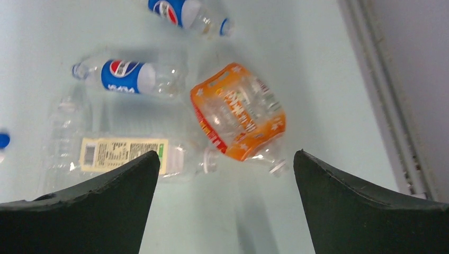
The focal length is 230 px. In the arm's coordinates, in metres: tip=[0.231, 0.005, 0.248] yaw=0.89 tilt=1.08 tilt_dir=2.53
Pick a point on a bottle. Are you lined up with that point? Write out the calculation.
Bottle: at (153, 79)
Going straight down, the gripper lands at: (247, 165)
Gap right in the image ≈ -0.151 m
Gap up in the image ≈ 0.143 m
Image right, in the arm's axes = (cos(yaw), sin(yaw)) = (cos(0.89), sin(0.89)) = (0.629, 0.777)
Image up, in the arm's axes = (-sin(yaw), cos(yaw)) = (-0.777, 0.629)
Move = gap right · image right + gap up · image up = -0.151 · (0.629, 0.777) + 0.143 · (-0.777, 0.629) = (-0.206, -0.027) m
New position = tip + move = (0.231, 0.005) + (-0.206, -0.027) = (0.025, -0.022) m
Length of the move = √((-0.206)² + (-0.027)²) = 0.208 m
Lined up (within 0.02 m)? 0.208 ≥ 0.02, so no
